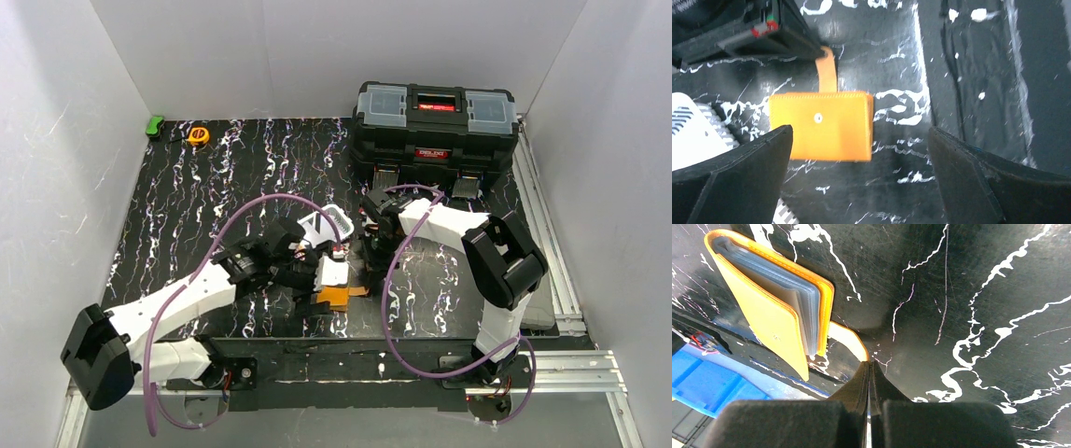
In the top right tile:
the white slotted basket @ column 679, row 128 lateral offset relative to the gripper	left 22 cm
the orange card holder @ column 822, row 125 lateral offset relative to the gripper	left 4 cm
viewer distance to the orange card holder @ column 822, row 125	24 cm
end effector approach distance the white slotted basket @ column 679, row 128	7 cm
